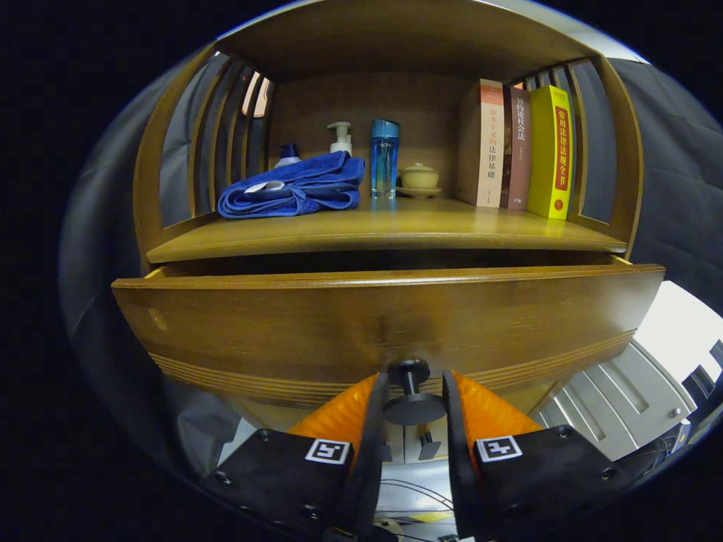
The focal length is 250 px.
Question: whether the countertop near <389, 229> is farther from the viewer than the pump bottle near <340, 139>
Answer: No.

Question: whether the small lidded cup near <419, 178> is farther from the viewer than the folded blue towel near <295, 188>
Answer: Yes.

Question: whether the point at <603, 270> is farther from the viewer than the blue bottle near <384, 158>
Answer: No.

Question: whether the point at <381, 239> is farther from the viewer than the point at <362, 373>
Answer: Yes.

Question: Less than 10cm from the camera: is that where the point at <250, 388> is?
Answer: No.

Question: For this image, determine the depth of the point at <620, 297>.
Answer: Around 11.5cm.

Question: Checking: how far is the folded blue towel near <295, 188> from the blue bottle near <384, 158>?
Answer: Around 23.5cm.

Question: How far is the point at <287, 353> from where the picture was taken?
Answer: Around 13.8cm.

